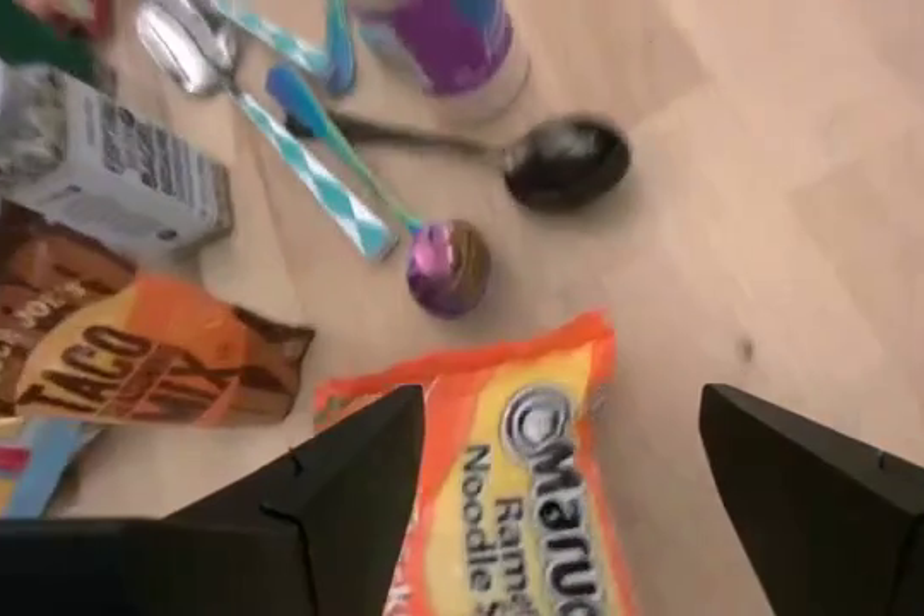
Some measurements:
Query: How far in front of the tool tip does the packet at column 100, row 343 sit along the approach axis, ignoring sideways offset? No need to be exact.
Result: 46 millimetres
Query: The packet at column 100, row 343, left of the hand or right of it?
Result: left
